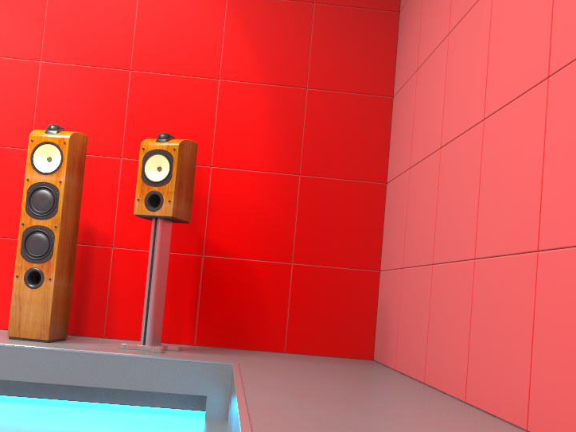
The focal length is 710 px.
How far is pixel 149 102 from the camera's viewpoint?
13.0 feet

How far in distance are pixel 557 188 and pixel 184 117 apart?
2.47 meters

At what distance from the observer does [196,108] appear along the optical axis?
3.98 metres

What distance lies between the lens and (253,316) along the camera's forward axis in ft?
12.8

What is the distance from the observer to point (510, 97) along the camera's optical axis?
7.65ft

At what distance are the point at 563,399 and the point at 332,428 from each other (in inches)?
22.9

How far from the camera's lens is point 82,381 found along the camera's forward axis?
301 cm

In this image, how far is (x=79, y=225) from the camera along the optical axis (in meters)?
3.85

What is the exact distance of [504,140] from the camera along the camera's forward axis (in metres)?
2.34

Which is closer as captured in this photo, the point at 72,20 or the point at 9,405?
the point at 9,405

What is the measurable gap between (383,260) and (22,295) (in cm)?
190

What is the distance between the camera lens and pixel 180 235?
3900 mm

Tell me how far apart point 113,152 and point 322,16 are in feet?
4.67

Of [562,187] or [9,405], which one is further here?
[9,405]

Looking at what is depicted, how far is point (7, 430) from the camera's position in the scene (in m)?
2.46

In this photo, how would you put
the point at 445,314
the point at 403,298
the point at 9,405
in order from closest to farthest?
1. the point at 445,314
2. the point at 9,405
3. the point at 403,298

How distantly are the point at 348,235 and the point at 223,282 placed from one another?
0.76 meters

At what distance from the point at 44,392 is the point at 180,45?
203 centimetres

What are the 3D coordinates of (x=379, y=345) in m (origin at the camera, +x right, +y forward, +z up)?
(0.50, 3.81, -0.70)

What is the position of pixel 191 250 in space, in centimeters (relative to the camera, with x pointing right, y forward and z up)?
(-54, 390, -19)

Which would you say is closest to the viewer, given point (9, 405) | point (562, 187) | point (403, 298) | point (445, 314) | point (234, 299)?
point (562, 187)

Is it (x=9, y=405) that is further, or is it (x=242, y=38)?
(x=242, y=38)

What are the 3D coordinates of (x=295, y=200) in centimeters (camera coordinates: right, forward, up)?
(4, 398, 8)
